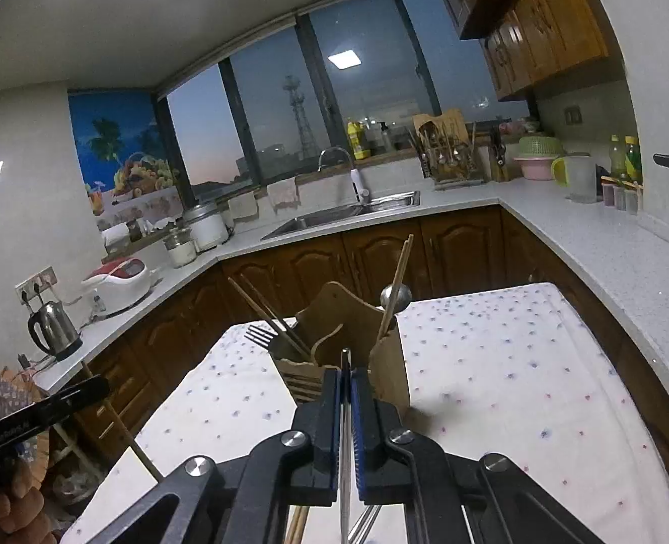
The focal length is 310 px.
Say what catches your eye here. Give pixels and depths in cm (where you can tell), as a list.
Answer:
- spoon [396, 296]: 30.4 cm
- thin metal chopstick [344, 516]
- wooden utensil holder [390, 375]: 32.0 cm

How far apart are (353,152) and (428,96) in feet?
2.013

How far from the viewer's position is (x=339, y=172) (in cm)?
180.5

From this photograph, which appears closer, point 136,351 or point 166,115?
point 136,351

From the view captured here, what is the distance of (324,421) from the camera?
8.2 centimetres

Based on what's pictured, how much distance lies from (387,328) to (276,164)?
198.5 cm

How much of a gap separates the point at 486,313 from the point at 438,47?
180.7 cm

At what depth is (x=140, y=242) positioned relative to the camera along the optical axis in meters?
1.668

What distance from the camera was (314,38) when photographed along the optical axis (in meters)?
1.666

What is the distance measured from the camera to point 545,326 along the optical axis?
419mm

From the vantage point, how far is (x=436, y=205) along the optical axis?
48.32 inches

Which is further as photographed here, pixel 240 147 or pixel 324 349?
pixel 240 147

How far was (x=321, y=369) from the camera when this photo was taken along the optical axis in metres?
0.331

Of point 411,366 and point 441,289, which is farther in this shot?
point 441,289

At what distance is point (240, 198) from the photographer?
2032mm

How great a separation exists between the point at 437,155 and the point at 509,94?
559 millimetres

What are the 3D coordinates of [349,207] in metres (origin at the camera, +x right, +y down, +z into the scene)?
(0.086, -0.375, 1.774)

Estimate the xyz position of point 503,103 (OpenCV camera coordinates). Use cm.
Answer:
(101.7, -105.7, 148.9)
